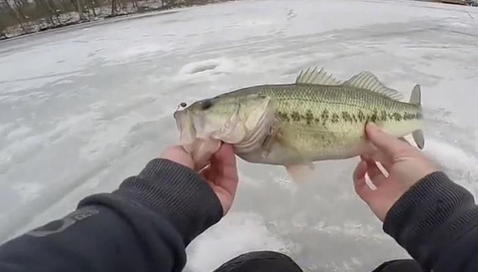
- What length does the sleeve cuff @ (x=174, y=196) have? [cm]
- 11 centimetres.
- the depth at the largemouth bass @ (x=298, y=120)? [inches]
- About 40 inches.
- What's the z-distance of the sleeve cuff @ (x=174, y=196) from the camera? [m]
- The camera is 0.94 metres from the sleeve cuff @ (x=174, y=196).
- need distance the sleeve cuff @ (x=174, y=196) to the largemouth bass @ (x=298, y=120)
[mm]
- They're about 194 millimetres apart.
